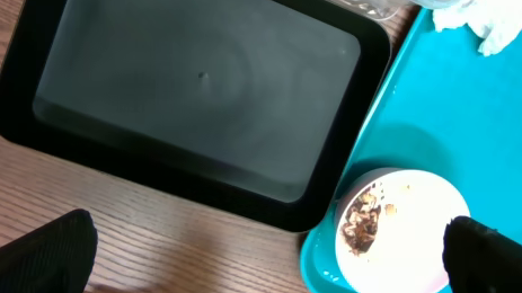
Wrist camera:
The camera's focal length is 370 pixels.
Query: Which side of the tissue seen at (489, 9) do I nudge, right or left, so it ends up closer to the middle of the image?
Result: right
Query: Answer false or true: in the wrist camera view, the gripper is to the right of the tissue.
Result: false
